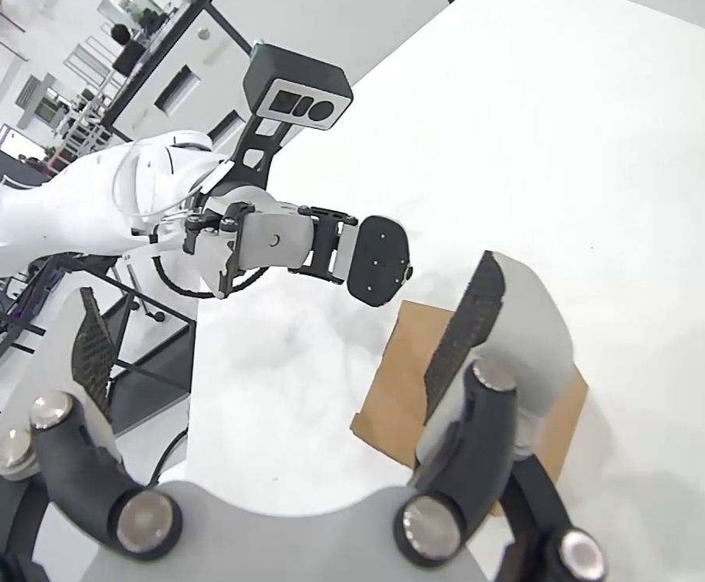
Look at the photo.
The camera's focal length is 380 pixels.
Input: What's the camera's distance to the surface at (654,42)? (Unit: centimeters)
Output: About 30.6 centimeters.
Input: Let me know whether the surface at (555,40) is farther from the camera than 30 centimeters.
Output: yes
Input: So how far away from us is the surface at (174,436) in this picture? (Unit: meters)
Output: It's about 1.573 meters away.
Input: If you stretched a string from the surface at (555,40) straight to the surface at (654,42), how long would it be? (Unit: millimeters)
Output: Around 92 millimeters.
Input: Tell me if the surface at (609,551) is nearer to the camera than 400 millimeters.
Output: yes
